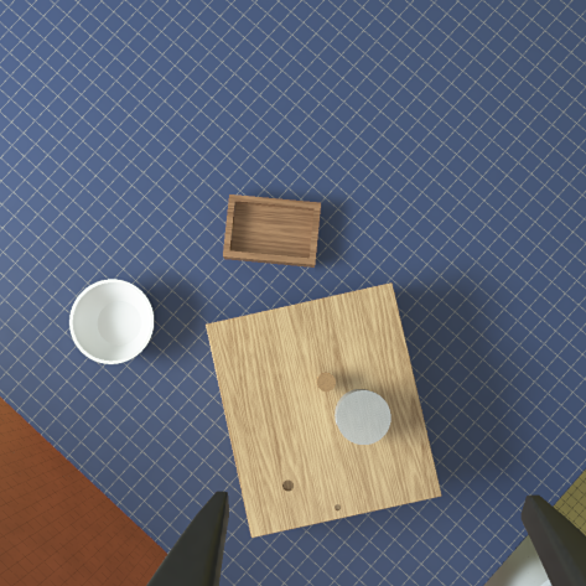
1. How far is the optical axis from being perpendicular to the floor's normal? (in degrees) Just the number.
83
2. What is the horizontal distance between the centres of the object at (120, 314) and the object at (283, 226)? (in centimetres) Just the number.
17.6
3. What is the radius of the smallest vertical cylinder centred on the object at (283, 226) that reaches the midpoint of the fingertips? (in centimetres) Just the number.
16.9
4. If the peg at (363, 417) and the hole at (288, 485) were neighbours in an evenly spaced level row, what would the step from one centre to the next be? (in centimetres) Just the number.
9.0
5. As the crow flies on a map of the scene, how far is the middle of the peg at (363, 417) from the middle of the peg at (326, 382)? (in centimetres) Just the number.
4.3
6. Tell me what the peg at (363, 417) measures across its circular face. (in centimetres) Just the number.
4.6
